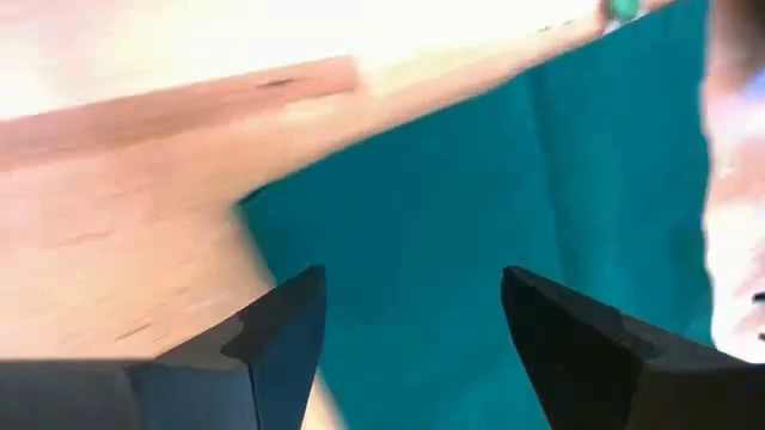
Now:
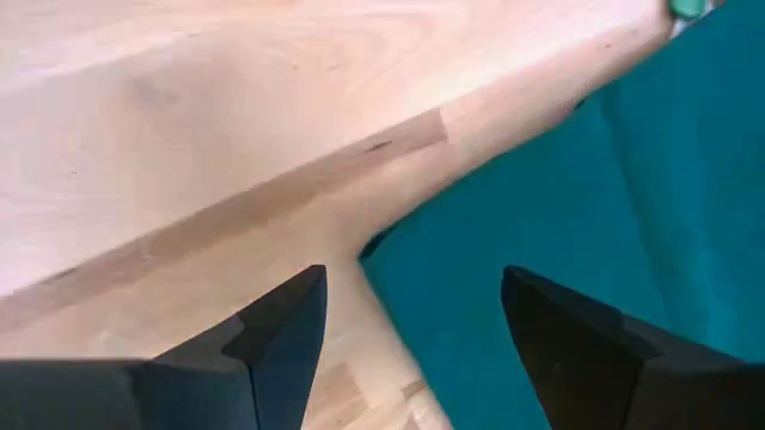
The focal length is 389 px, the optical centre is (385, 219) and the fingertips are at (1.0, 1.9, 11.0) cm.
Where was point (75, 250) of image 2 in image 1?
out of view
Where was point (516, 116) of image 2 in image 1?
[442, 81]
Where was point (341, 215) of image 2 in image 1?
[222, 155]
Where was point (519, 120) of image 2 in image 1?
[444, 86]
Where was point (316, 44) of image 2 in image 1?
out of view
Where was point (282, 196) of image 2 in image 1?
[152, 118]
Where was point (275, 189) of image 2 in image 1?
[146, 107]
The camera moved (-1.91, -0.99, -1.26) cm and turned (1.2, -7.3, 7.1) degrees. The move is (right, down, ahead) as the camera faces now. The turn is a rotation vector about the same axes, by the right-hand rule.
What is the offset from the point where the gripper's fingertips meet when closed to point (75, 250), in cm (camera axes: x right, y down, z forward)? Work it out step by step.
Same point in image 1: out of view, so can't triangulate
Estimated depth ≈ 10.3 cm
Right of the camera = (x - centre x) × depth / focal length = (75 - 385) × 10.3 / 389 = -8.2 cm
Down from the camera = (y - centre y) × depth / focal length = (250 - 219) × 10.3 / 389 = 0.8 cm
Offset = (right, down, depth) - fingertips = (-8.2, 0.8, 10.3) - (1.0, 1.9, 11.0) = (-9.2, -1.1, -0.7) cm
Between the fingers? no
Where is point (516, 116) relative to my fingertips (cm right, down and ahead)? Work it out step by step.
Same point in image 1: (442, 81)
Lens distortion: small
Without the rotation = (442, 81) rotated by (-1.2, 7.3, -7.1) degrees = (476, 78)
Parallax in x = 476 - 516 = -40 px
Pixels from centre = 476 - 385 = 91 px
Depth = (focal length × move right - pixels from centre × move ahead) / parallax = (389 × (-1.91) - 91 × (-1.26)) / (-40) = (-742.99 - (-114.66)) / (-40) = -628.33 / (-40) = 15.7 cm
Right of the camera = (x - centre x) × depth / focal length = (516 - 385) × 15.7 / 389 = 5.3 cm
Down from the camera = (y - centre y) × depth / focal length = (116 - 219) × 15.7 / 389 = -4.2 cm
Offset = (right, down, depth) - fingertips = (5.3, -4.2, 15.7) - (1.0, 1.9, 11.0) = (4.3, -6.1, 4.7) cm
Between the fingers? no
